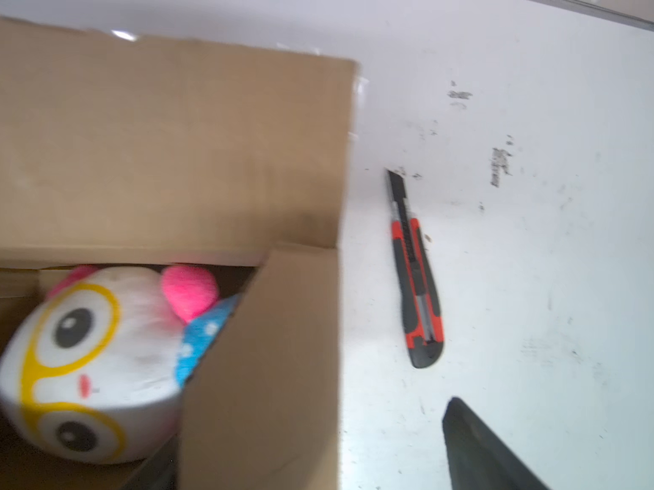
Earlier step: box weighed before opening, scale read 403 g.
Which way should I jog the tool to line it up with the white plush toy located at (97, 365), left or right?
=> left
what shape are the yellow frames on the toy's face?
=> They're rounded rings, like a pair of glasses around the eyes.
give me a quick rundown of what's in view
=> An open cardboard box on the left holds a plush toy with a white face and big eyes. A red and black utility knife lies on the scuffed white surface to its right. Dark gripper fingers poke in along the bottom edge.
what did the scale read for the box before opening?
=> 403 g
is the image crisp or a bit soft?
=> a bit soft and hazy
